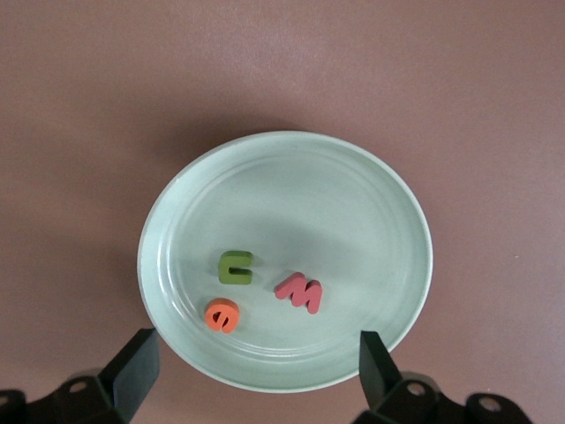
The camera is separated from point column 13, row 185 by 23.0 centimetres.
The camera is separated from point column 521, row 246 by 25.9 centimetres.
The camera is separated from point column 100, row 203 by 23.6 centimetres.
